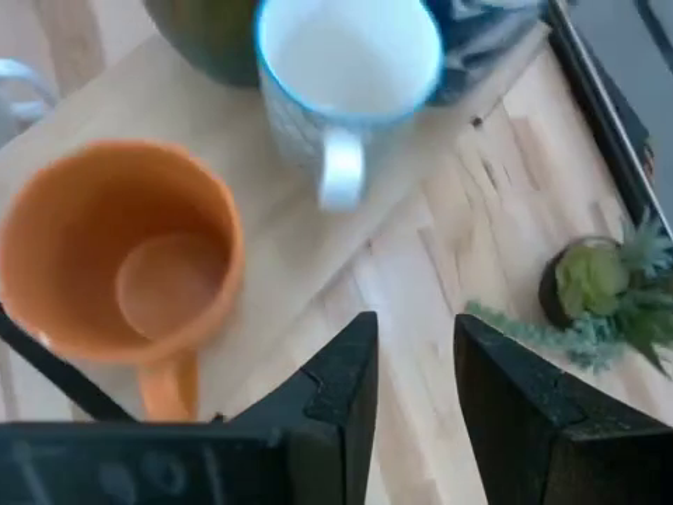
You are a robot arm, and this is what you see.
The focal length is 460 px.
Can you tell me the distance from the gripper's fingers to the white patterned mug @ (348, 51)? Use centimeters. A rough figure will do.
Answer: 15
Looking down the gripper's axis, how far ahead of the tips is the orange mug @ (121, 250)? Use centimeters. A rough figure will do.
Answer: 14
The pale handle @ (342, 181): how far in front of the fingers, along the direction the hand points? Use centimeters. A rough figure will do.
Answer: 11
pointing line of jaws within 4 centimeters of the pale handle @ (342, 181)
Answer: Yes.
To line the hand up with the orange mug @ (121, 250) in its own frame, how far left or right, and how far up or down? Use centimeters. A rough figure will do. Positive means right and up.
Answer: -15, -3
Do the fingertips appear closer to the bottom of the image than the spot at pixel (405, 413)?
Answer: No.
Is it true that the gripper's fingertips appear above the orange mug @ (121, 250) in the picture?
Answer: No.
